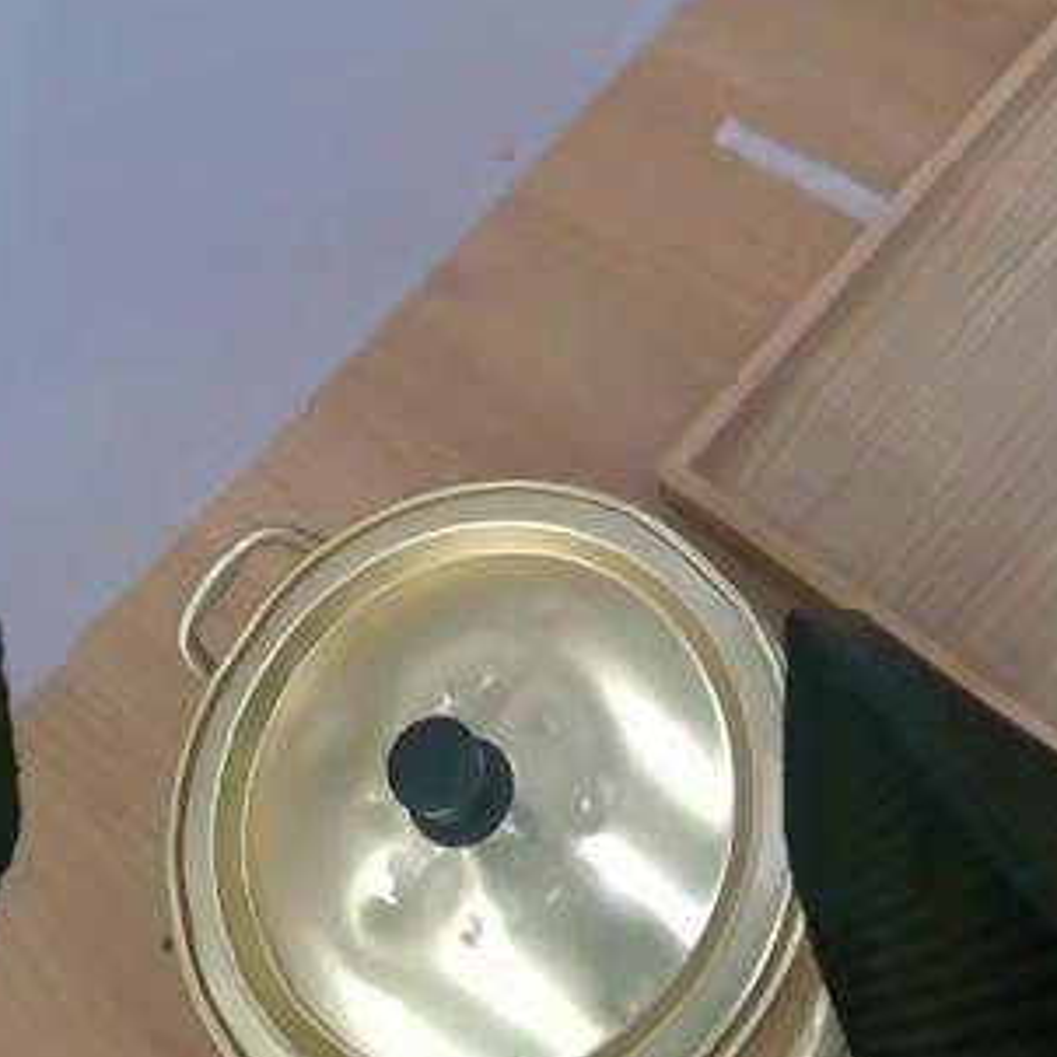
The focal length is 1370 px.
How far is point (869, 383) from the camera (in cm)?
44.4
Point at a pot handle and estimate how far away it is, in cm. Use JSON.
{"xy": [278, 537], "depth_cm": 39.8}
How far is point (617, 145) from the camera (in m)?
0.546
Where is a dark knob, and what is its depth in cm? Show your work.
Position in the image: (449, 775)
Opposite edges: (401, 732), (495, 826)
Apparent size = √((495 - 401)² + (826 - 732)²) = 133 px
Actual size ≈ 3.2 cm
Depth = focal length × actual size / apparent size = 1370 × 3.2 / 133 = 33.0 cm
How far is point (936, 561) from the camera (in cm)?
40.5
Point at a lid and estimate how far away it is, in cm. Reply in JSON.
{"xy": [481, 862], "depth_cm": 33.5}
